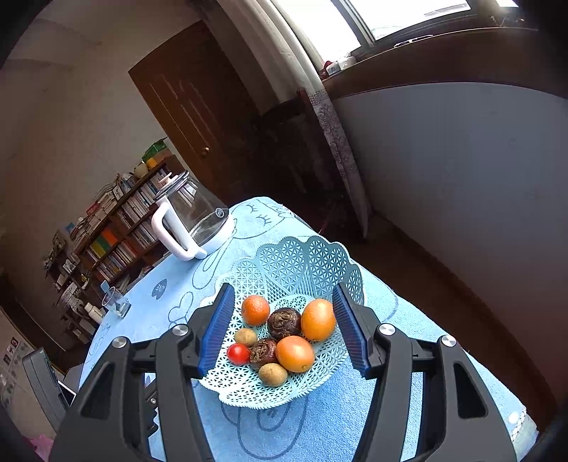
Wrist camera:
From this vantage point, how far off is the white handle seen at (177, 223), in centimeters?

43.5 centimeters

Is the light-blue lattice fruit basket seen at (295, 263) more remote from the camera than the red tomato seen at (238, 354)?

yes

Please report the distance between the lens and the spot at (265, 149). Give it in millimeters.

1804 millimeters

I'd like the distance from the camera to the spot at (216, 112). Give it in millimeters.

1593 millimeters

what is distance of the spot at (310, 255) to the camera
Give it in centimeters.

27.5 centimeters

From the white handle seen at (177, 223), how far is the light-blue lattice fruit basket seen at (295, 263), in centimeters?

28.9 centimeters

